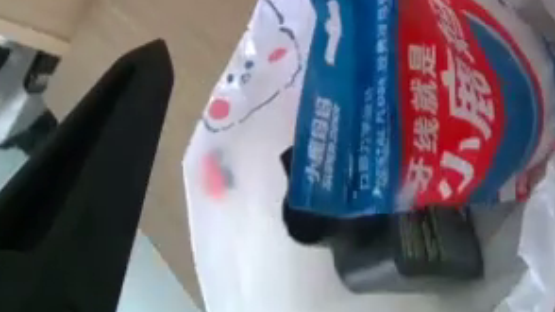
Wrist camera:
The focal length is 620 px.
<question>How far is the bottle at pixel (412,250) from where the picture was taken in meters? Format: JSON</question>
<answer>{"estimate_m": 0.29}</answer>
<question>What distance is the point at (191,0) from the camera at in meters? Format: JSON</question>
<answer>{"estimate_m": 0.56}</answer>
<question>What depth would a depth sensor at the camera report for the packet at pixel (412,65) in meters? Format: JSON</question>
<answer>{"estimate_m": 0.25}</answer>
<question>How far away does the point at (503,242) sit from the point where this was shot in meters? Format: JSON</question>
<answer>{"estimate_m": 0.32}</answer>
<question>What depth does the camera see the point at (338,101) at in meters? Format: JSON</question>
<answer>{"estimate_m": 0.25}</answer>
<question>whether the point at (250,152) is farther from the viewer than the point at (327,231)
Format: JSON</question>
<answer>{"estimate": true}</answer>
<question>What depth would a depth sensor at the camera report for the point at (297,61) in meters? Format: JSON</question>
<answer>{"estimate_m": 0.33}</answer>
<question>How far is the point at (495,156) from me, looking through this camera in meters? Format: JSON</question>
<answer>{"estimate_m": 0.27}</answer>
